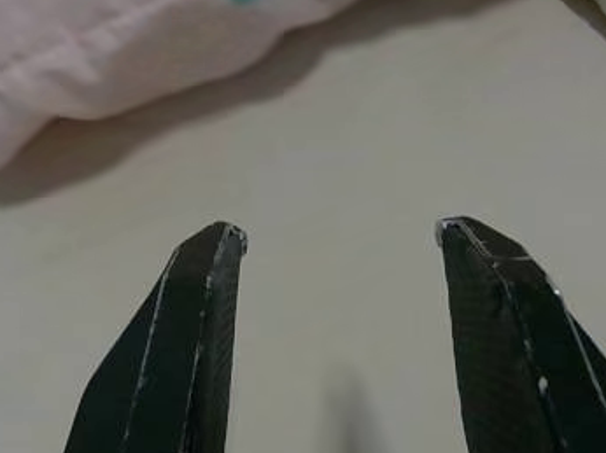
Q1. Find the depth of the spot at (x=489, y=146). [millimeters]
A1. around 252 millimeters

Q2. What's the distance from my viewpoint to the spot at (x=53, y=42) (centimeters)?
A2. around 21.0 centimeters

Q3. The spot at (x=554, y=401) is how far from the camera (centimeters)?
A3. around 7.3 centimeters

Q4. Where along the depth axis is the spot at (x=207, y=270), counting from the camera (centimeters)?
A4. around 8.9 centimeters

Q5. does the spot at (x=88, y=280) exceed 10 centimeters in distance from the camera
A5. yes

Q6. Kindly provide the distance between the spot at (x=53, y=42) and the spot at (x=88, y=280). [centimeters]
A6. around 8.2 centimeters

